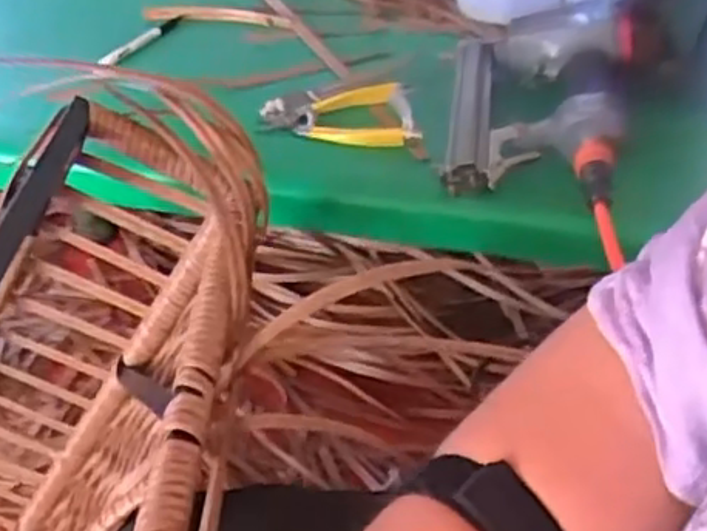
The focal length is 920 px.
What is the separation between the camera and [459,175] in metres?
0.655

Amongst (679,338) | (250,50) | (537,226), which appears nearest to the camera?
(679,338)

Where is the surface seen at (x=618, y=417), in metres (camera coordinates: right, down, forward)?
(0.093, 0.054, 0.333)

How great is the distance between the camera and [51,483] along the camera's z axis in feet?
2.582

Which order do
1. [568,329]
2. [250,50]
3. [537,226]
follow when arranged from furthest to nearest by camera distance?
[250,50] → [537,226] → [568,329]

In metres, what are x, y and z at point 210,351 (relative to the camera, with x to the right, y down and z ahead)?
(-0.073, 0.044, 0.468)

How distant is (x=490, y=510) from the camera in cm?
31.9

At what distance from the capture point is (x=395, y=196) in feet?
2.234

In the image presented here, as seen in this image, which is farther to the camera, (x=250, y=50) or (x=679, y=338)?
(x=250, y=50)

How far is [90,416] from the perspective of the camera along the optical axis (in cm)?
71.7

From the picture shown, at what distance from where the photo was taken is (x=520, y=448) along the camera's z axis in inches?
12.90

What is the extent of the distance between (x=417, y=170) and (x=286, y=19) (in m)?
0.269

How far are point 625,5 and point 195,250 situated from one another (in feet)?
1.332

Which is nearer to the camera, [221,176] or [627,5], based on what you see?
[221,176]

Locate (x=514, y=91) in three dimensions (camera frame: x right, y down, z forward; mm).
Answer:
(128, -138, 732)

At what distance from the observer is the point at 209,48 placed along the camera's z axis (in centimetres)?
86.4

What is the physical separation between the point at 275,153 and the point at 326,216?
7.2 centimetres

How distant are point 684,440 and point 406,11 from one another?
2.118 feet

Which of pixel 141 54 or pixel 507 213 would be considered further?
pixel 141 54

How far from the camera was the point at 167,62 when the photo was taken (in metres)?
0.850

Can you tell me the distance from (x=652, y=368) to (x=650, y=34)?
47.0cm

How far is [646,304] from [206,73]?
593 millimetres

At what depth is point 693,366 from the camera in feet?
1.008
